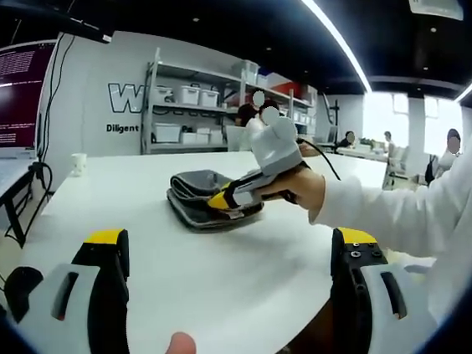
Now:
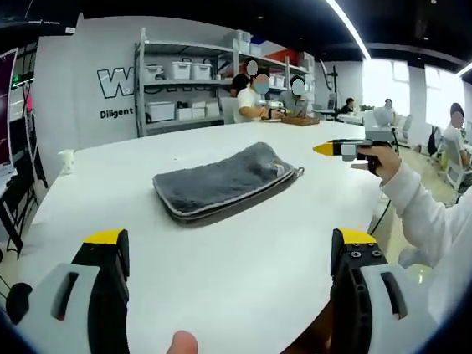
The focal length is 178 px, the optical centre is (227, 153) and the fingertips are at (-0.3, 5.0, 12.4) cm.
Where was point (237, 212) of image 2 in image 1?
[246, 225]
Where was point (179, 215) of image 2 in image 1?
[192, 224]
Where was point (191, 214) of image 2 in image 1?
[204, 224]
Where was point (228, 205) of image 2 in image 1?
[240, 218]
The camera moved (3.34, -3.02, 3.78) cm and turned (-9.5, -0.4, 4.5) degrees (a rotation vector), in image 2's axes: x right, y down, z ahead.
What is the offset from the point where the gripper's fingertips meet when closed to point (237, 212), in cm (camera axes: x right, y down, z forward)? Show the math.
Match in image 1: (246, 225)
Lens distortion: small
Corrected for the turn = (246, 225) rotated by (9.5, 0.4, -4.5) degrees = (250, 191)
Shift in y = 191 - 212 = -21 px
Pixels from centre = 191 - 153 = 38 px
Depth = (focal length × move down - pixels from centre × move ahead) / shift = (178 × (-3.02) - 38 × 3.78) / (-21) = (-537.56 - 143.64) / (-21) = -681.2 / (-21) = 32.4 cm
Right of the camera ≈ 1.8 cm
Down from the camera ≈ 11.3 cm
From the fingertips = (right, down, depth) - fingertips = (1.8, 11.3, 32.4) - (-0.3, 5.0, 12.4) = (2.1, 6.3, 20.0) cm
Would closing now pinch that exact spot? no
